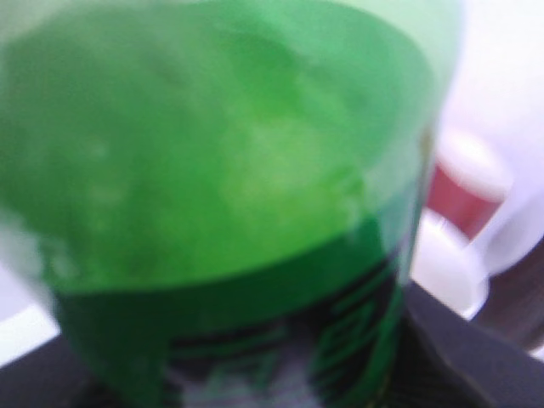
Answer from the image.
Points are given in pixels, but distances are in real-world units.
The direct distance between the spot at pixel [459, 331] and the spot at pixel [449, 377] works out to 0.7 inches.
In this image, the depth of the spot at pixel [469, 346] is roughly 2.8 inches.
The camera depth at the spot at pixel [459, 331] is 3.0 inches.
